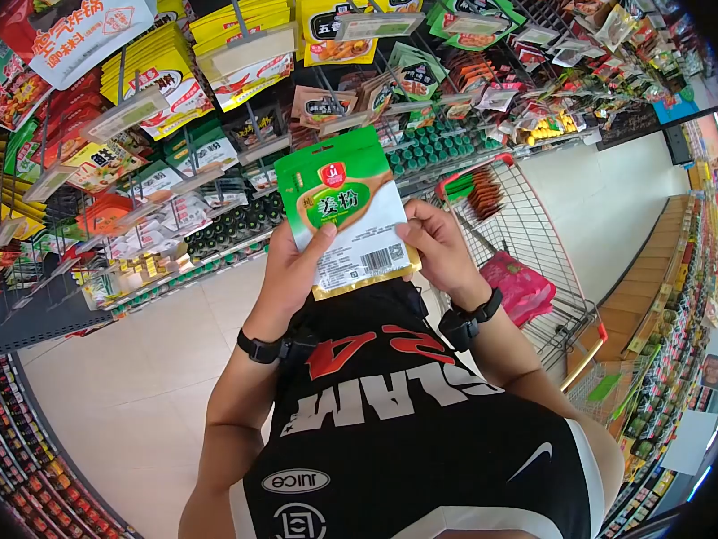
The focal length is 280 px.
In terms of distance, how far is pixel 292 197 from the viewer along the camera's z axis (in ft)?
1.029

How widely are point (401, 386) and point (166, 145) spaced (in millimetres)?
565

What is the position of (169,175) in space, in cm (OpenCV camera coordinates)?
(-41.2, -20.2, 47.2)

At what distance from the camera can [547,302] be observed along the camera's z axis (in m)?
0.890

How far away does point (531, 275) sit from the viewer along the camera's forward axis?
880mm

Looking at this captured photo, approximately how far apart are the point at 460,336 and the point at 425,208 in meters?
0.165

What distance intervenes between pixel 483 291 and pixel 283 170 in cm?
29.4

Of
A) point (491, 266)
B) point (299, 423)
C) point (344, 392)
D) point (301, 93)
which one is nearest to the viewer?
point (299, 423)

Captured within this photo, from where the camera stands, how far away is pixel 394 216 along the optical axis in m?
0.309

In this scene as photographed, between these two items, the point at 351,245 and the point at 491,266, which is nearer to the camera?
the point at 351,245

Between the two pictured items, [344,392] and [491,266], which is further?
[491,266]

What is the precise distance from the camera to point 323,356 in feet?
1.141

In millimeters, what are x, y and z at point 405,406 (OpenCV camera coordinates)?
(47, 136, 246)

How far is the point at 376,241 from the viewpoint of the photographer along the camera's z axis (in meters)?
0.310

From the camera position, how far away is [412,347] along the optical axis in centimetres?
34.5

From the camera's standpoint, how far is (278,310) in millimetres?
311

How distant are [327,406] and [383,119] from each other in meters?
0.754

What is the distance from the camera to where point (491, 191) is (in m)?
0.925

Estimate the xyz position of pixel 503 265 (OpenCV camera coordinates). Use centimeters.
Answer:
(56.8, -1.2, 97.7)

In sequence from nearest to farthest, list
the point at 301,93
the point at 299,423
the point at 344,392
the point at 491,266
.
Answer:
the point at 299,423 → the point at 344,392 → the point at 301,93 → the point at 491,266

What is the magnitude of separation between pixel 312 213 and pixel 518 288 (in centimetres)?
85.1

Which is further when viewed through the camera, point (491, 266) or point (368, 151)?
point (491, 266)

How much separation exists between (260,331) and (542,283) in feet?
3.137
